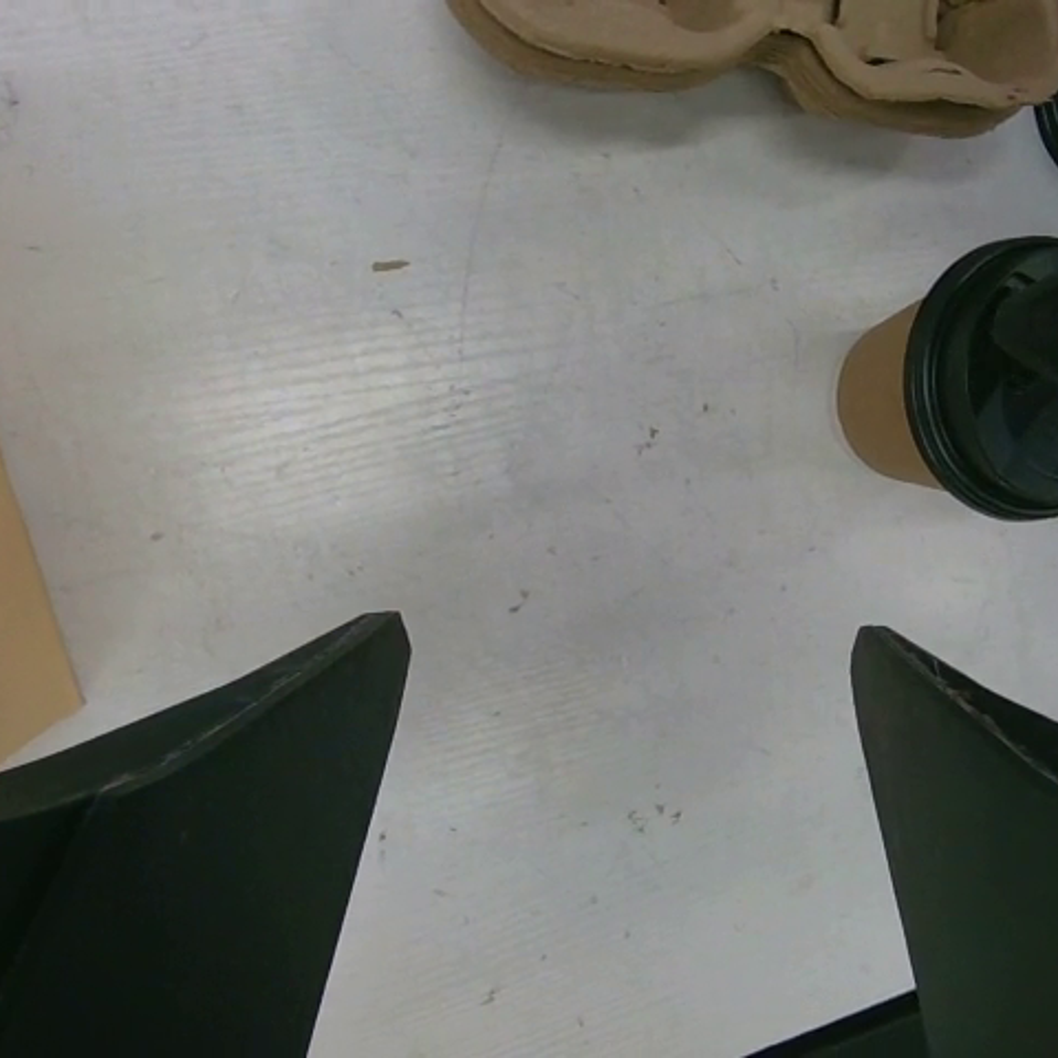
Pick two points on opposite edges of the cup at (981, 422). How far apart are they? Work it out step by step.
True span ≈ 7.9 cm
Edge pixels: (945, 273), (1005, 520)
Apparent span = √((1005 - 945)² + (520 - 273)²) = 254 px
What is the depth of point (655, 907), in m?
0.35
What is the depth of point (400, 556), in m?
0.32
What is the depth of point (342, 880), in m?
0.12
